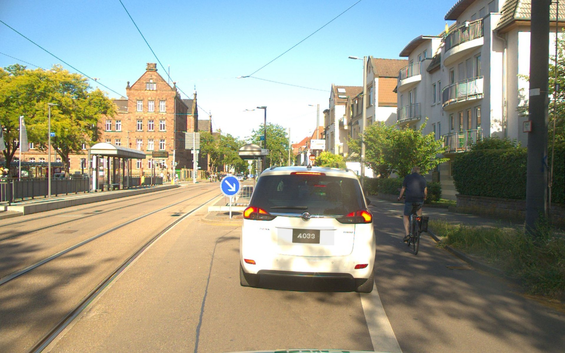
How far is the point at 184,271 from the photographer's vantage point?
753 centimetres

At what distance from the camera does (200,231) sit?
504 inches

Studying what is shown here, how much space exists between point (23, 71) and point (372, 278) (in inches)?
2454

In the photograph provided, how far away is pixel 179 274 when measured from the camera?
727cm

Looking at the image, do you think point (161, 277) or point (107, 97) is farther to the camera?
point (107, 97)

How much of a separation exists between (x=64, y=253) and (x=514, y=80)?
2242cm

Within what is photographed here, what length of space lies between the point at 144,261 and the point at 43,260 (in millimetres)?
1796

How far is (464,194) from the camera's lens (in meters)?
18.6

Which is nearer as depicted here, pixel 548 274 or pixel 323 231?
pixel 323 231

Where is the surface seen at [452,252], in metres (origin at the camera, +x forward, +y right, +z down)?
(10.31, 3.59, 1.63)

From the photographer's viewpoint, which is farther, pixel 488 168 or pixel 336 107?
pixel 336 107

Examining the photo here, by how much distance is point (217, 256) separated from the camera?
900 centimetres

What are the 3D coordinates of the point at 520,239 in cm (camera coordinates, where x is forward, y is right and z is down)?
(783, 384, 103)

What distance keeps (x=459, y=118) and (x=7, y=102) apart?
47.9m

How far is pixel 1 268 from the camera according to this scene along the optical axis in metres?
7.68

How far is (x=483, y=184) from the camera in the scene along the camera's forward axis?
17208 mm

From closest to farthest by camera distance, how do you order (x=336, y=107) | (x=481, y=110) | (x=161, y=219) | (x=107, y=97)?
1. (x=161, y=219)
2. (x=481, y=110)
3. (x=107, y=97)
4. (x=336, y=107)

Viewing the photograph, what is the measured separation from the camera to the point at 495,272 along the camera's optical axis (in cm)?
809

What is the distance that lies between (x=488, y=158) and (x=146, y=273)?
43.3 ft

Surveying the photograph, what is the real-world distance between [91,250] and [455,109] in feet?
81.8

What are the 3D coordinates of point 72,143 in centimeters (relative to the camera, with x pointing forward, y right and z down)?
(5347, -2410, -329)

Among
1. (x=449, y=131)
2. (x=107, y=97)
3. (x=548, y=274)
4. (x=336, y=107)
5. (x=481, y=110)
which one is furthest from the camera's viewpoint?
(x=336, y=107)

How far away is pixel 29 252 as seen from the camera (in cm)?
927
